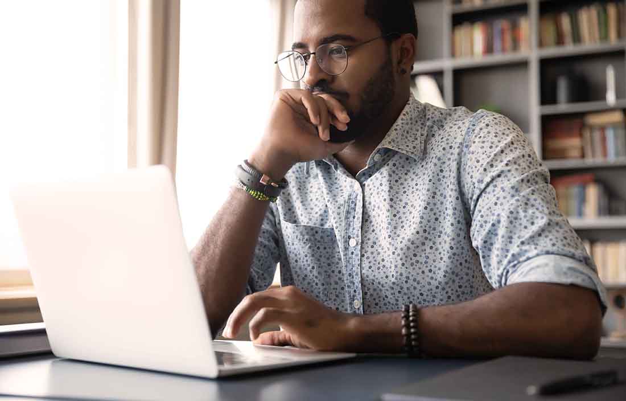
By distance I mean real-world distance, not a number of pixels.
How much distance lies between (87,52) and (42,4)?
0.72 ft

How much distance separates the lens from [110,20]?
8.02 ft

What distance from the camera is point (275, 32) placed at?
10.9ft

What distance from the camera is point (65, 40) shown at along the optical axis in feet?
7.48

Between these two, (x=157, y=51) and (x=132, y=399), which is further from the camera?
(x=157, y=51)

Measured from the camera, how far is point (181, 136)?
283cm

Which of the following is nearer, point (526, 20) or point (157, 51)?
point (157, 51)

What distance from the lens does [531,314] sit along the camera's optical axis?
37.5 inches

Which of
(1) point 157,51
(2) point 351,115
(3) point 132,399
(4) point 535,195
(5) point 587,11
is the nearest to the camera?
(3) point 132,399

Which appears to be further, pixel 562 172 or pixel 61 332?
pixel 562 172

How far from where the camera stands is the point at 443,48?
438cm

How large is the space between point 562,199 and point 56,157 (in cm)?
281

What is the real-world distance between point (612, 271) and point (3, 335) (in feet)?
11.4

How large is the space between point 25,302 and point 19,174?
17.8 inches

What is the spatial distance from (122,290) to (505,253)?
0.64m

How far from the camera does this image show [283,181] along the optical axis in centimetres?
138

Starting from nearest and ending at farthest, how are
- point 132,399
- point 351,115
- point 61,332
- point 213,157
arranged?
1. point 132,399
2. point 61,332
3. point 351,115
4. point 213,157

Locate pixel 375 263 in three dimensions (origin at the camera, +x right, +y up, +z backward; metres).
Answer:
(0.13, -0.13, -1.42)

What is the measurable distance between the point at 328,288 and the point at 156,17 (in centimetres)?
140

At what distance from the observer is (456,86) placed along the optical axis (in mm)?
4297

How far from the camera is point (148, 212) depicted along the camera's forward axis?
29.3 inches

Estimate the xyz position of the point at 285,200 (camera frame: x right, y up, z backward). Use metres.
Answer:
(-0.06, 0.00, -1.59)

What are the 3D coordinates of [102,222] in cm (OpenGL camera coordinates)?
(-24, -3, -81)
